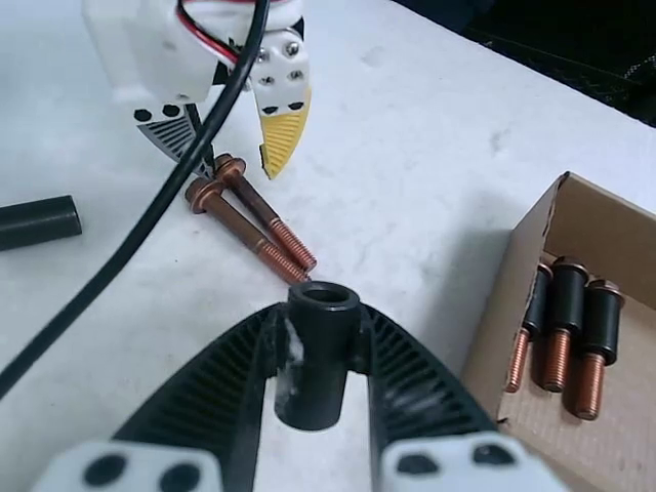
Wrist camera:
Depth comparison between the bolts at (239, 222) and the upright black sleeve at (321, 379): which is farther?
The more distant is the bolts.
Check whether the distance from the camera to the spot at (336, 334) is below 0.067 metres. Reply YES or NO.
NO.
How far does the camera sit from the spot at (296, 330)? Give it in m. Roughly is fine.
0.12 metres from the camera.
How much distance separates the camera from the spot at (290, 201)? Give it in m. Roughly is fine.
0.25 metres or so.
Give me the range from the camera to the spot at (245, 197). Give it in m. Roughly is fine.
It's 0.23 metres away.
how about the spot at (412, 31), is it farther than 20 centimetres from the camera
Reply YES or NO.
YES.
